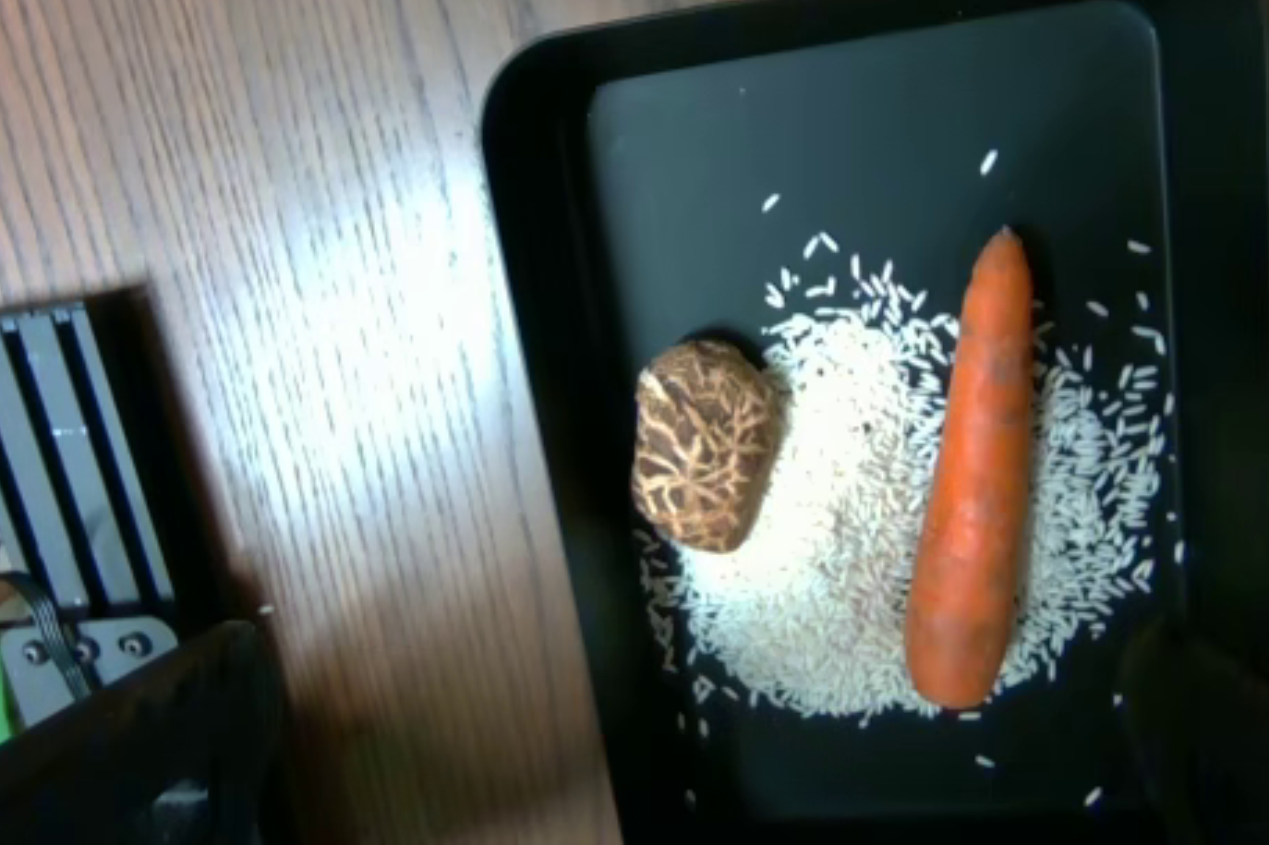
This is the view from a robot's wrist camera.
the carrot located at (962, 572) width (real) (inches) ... 1
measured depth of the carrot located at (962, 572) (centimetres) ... 25
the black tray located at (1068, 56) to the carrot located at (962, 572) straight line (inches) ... 6
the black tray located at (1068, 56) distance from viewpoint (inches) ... 9
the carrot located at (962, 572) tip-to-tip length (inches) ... 5
